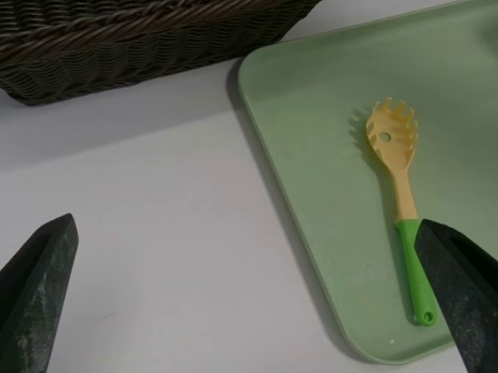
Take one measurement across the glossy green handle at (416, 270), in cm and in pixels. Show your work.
Physical span ≈ 7.6 cm
Edge pixels: (406, 219), (428, 325)
Apparent span = sqrt((428 - 406)^2 + (325 - 219)^2) = 108 px
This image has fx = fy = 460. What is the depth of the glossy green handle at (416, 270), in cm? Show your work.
Depth = focal length * physical span / apparent span = 460 * 7.6 / 108 = 32.4 cm
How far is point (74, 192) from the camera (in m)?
0.34
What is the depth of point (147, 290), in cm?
31.8
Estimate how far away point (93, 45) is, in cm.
27.0
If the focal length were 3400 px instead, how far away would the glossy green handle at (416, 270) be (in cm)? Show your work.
Depth = focal length * physical span / apparent span = 3400 * 7.6 / 108 = 239.3 cm
